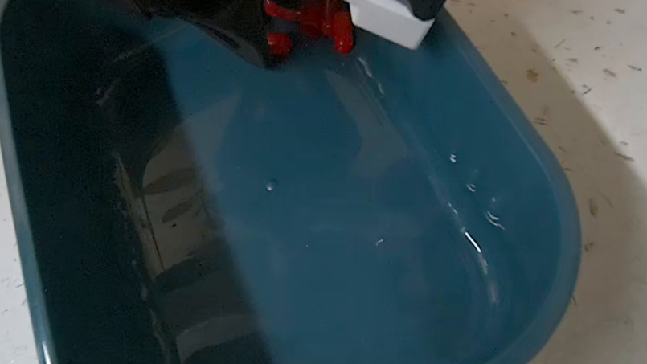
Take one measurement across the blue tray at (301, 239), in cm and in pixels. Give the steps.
Physical size ≈ 18.4 cm
Edge pixels: (22, 268), (564, 177)
Apparent size = √((564 - 22)² + (268 - 177)²) = 550 px
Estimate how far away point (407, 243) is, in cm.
23.2
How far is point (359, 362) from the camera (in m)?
0.219
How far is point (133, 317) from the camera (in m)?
0.238
